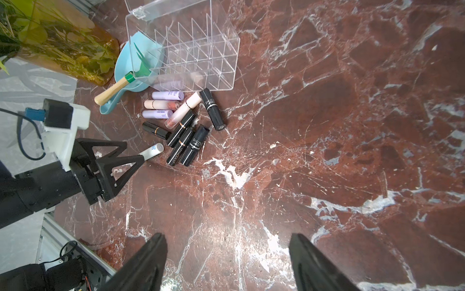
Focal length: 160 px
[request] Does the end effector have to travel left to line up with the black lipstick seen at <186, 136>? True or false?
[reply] True.
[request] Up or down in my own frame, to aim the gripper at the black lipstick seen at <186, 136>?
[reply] It's down in the gripper's frame.
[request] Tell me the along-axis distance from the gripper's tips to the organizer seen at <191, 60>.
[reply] 309 millimeters in the pointing direction.
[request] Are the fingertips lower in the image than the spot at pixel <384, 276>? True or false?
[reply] False.
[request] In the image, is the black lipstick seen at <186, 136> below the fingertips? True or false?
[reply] False.
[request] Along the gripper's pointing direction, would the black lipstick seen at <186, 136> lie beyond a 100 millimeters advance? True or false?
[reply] True.
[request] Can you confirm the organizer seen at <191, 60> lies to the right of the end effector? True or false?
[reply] False.
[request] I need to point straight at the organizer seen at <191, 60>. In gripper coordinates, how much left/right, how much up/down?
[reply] Go 75 millimeters left and 86 millimeters up.
